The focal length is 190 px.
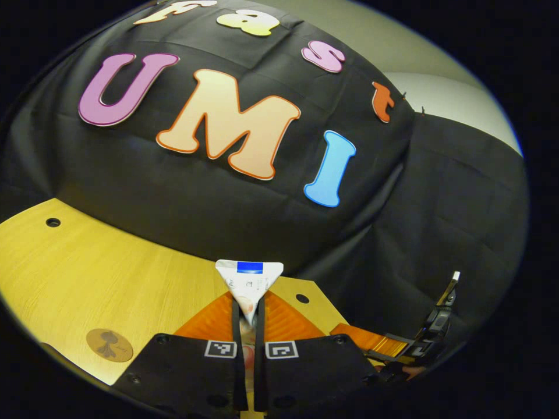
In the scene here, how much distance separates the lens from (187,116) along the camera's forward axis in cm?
38.0

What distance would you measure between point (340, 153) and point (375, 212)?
1.064 feet

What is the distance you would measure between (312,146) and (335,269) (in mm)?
544

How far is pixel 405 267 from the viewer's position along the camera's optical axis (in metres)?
0.530

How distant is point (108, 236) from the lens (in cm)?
35.0

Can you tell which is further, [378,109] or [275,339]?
[378,109]

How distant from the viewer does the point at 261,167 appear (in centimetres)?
49.0

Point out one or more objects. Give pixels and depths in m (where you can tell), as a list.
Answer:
- wooden desktop (112, 273): 0.262 m
- toothpaste tube (248, 285): 0.121 m
- round brown coaster (109, 345)

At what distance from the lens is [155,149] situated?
0.375 m

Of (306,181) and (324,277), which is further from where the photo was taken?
(324,277)

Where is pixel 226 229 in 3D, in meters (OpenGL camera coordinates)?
(-0.152, -0.065, -0.513)

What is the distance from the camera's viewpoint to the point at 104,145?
30.5cm

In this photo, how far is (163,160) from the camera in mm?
393

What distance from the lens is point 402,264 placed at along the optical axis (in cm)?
54.4

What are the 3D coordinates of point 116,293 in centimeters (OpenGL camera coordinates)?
(-31.4, -19.2, -22.4)

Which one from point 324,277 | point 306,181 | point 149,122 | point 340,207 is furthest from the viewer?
point 324,277

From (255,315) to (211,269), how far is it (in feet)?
1.502

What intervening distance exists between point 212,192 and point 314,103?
448 mm
